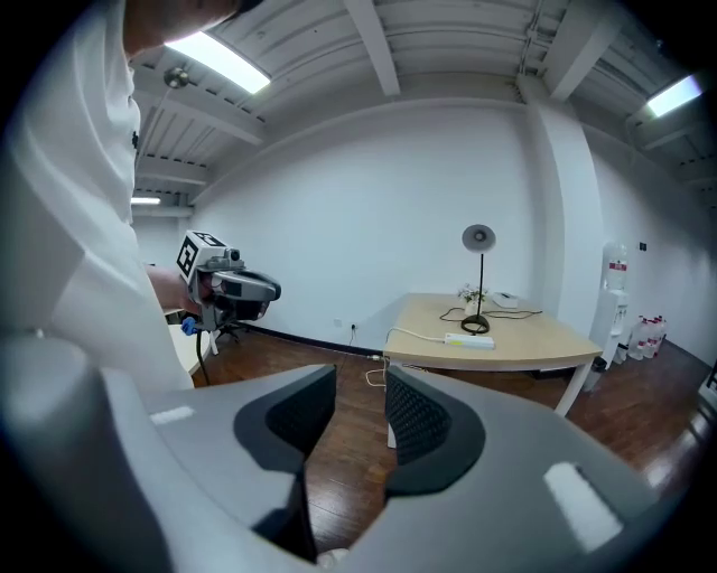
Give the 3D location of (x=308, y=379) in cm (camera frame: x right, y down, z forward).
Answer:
(-2.9, 5.6, 8.7)

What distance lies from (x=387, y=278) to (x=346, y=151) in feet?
4.305

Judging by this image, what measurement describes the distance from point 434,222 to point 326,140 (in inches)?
54.79

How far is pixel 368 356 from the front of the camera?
1826 mm

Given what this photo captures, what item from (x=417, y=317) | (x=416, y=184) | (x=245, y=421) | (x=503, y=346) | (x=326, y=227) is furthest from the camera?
(x=326, y=227)

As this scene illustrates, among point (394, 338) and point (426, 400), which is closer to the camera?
point (426, 400)

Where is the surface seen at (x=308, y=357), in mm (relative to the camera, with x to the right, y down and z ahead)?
(-594, 887, 1860)

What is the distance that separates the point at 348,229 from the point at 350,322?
0.978 m

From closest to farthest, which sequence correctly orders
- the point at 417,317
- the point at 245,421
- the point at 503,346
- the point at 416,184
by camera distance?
the point at 245,421 < the point at 503,346 < the point at 417,317 < the point at 416,184

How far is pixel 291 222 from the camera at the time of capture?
182.9cm

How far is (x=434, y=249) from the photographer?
1351 millimetres

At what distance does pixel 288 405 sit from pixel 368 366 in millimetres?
1821

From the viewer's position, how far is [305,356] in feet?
6.192

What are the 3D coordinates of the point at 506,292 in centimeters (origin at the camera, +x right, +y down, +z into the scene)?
(124.8, 8.5, 115.9)

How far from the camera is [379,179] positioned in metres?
1.382

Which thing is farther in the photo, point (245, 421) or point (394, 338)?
point (394, 338)

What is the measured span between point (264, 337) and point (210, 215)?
2.563 meters

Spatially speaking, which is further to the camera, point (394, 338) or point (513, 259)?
point (513, 259)

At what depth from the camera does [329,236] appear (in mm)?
1693

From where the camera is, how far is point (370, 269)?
1.609m

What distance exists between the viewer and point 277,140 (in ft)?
5.426

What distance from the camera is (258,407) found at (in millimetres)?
56

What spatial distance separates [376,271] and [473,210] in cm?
99.4
